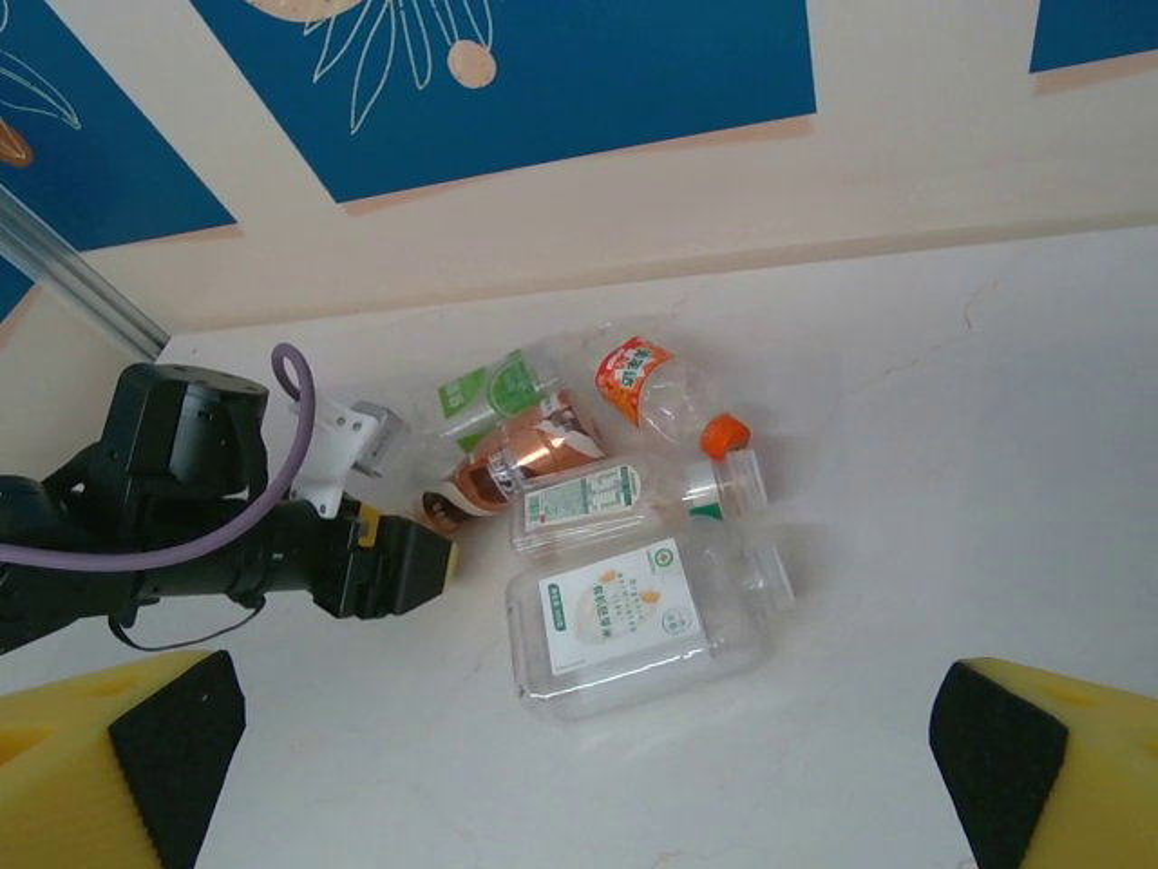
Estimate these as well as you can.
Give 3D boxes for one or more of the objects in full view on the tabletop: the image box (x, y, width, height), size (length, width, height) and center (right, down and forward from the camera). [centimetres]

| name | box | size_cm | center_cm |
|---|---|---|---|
| clear plastic bottle | [507, 516, 284, 205] | [15.9, 8.4, 5.2] | [4.3, 10.9, 42.0] |
| bottle with green label | [510, 449, 259, 112] | [15.8, 4.7, 5.8] | [4.0, 5.0, 46.1] |
| clear plastic bottle | [577, 328, 174, 132] | [13.9, 5.4, 5.7] | [6.1, -2.0, 50.5] |

